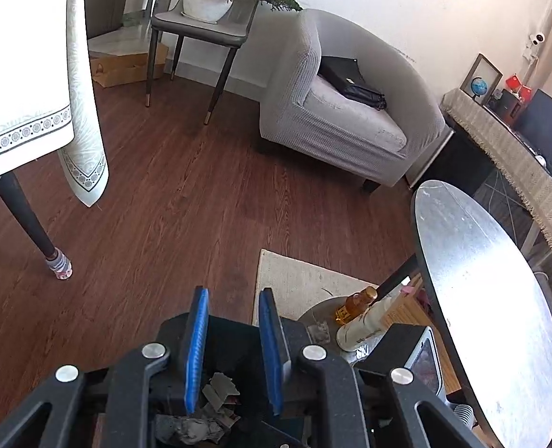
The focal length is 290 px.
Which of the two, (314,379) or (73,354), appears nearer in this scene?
(314,379)

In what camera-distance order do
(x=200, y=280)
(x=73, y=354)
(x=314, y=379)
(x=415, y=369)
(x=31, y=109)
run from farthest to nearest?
(x=200, y=280)
(x=73, y=354)
(x=31, y=109)
(x=415, y=369)
(x=314, y=379)

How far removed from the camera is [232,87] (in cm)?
155.2

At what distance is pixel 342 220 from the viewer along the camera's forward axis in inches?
45.54

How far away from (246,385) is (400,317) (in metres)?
0.336

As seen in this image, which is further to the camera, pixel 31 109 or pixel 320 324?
pixel 320 324

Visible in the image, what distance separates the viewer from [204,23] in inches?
39.23

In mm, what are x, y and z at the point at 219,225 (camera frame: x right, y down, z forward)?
(-174, 5, 885)

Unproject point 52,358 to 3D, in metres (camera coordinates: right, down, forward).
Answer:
(-0.462, 0.294, 0.437)

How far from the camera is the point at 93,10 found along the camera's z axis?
56.19 inches

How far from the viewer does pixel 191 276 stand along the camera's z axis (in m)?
0.731

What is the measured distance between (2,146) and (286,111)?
957 mm

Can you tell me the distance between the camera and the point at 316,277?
90.4 centimetres

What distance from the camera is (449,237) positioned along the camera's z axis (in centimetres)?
32.9

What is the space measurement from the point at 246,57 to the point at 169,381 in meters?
1.667

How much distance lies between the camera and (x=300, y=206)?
1106 millimetres

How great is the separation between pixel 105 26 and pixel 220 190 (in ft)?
6.660
